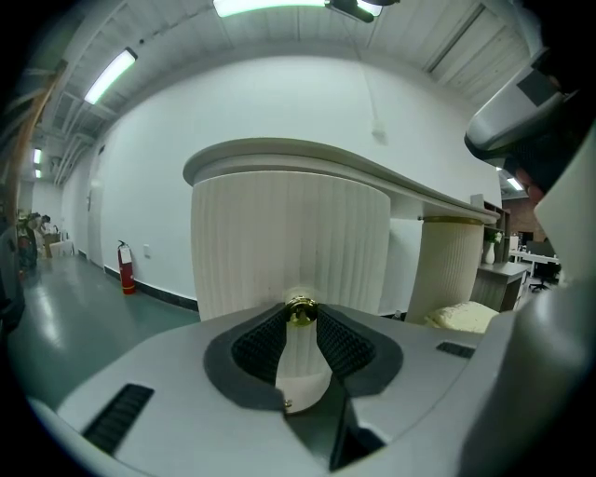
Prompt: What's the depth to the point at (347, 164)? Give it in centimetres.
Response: 18.4

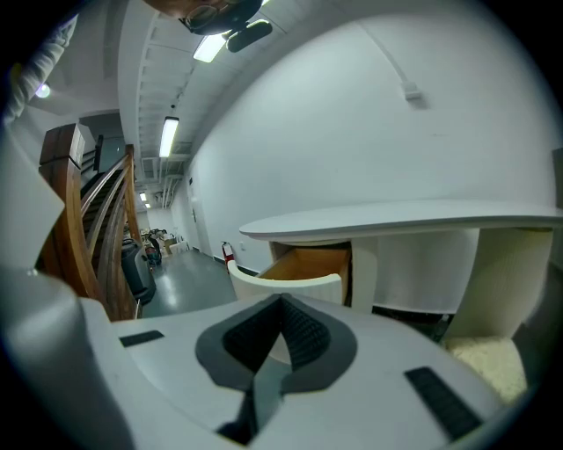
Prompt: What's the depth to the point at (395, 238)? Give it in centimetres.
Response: 57.0

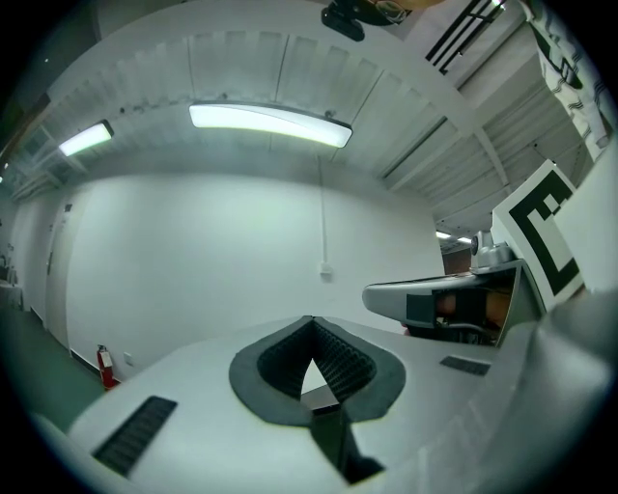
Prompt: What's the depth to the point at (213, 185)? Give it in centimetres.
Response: 111.7

